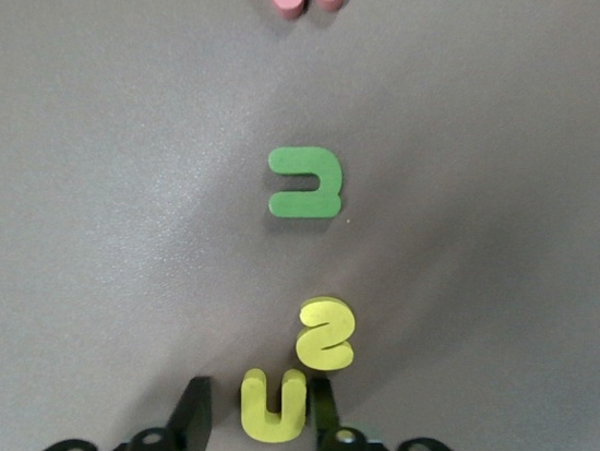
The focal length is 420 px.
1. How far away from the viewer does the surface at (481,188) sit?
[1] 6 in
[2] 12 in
[1] 6 in
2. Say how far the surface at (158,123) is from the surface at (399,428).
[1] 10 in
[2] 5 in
[2] 5 in
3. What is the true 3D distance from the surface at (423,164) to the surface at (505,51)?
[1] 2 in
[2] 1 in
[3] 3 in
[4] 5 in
[1] 2 in
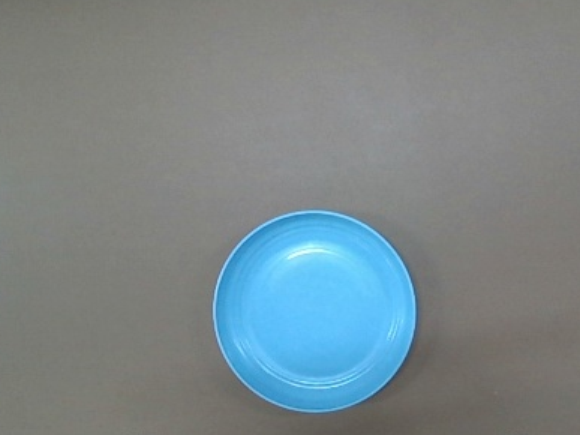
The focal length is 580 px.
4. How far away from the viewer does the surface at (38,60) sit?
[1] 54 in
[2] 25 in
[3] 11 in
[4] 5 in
[2] 25 in
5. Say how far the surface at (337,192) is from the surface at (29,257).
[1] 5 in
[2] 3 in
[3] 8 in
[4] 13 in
[4] 13 in
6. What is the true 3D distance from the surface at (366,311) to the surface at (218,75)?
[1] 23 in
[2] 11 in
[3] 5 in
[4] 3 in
[2] 11 in
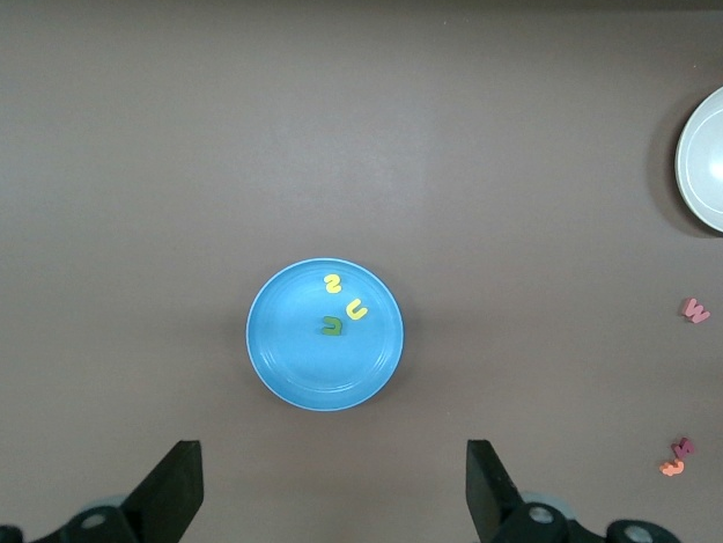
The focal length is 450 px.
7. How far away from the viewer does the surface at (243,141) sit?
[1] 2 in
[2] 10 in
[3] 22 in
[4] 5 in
[3] 22 in
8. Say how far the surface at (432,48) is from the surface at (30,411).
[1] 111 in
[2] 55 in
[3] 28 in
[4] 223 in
[3] 28 in
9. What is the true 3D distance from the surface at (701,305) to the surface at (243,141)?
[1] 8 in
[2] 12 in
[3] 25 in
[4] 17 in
[3] 25 in
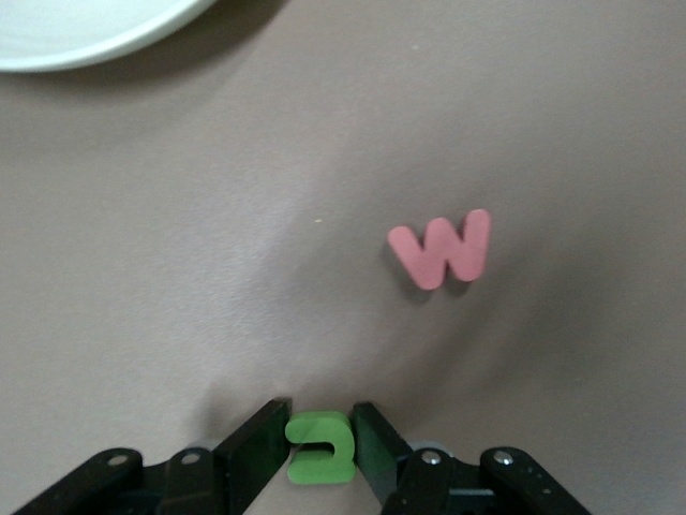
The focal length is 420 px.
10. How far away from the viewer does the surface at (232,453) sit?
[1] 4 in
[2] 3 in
[1] 4 in
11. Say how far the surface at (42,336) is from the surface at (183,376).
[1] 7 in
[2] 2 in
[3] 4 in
[2] 2 in
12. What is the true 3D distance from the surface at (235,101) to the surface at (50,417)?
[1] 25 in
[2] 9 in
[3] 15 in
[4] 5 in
[4] 5 in
